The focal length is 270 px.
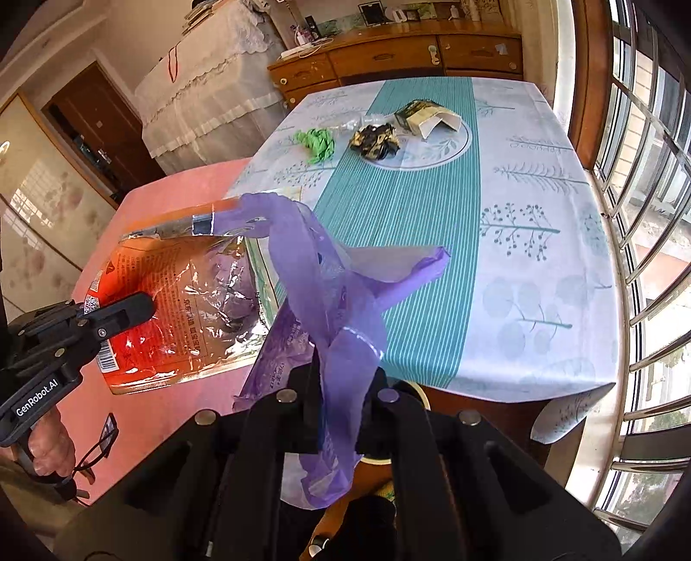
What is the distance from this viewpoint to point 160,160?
190.8 cm

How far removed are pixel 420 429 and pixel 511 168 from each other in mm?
382

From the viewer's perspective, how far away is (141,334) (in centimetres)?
14.0

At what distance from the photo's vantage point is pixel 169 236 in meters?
0.124

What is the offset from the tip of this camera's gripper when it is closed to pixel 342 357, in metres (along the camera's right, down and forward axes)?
(0.000, -0.010, -0.052)

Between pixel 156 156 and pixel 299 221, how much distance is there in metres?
2.650

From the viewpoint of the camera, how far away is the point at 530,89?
1.279ft

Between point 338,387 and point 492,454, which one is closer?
point 492,454

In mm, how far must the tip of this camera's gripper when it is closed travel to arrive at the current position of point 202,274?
101

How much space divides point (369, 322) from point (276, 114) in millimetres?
1604

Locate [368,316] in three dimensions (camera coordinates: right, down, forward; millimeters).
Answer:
(10, 14, 84)

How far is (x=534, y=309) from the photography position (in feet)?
0.687

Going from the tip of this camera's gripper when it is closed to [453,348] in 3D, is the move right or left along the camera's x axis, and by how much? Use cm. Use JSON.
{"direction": "right", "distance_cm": 10.7}

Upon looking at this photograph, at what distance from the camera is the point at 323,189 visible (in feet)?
1.327

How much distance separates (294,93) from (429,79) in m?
0.924

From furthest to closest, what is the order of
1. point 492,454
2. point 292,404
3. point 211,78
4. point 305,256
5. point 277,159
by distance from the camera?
point 211,78 > point 277,159 > point 305,256 > point 292,404 > point 492,454

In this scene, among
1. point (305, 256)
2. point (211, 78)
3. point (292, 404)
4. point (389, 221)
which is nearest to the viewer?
point (292, 404)

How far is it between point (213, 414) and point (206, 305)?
4.43 inches

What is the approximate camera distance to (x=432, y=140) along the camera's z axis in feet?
1.259

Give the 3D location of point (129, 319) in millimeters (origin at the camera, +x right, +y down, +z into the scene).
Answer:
(-130, 30, 126)

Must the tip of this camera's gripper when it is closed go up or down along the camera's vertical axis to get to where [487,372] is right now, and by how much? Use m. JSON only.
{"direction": "down", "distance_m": 0.057}

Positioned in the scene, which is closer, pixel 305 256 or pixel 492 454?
pixel 492 454

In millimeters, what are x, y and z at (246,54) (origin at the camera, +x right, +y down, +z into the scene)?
(-502, -1189, 1021)

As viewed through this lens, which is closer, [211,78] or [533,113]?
[533,113]

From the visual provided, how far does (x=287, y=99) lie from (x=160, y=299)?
1458 mm

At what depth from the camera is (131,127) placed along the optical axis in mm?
2233

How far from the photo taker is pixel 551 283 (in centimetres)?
21.3
